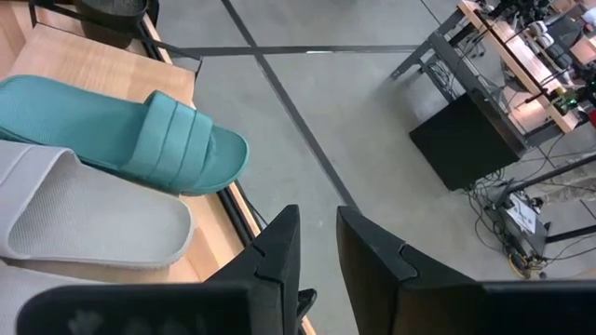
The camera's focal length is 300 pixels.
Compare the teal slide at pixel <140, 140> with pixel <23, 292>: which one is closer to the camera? Pixel <23, 292>
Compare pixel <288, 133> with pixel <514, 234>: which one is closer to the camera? Pixel <288, 133>
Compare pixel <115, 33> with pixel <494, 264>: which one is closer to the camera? Pixel <115, 33>
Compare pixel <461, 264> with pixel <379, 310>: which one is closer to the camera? Pixel <379, 310>
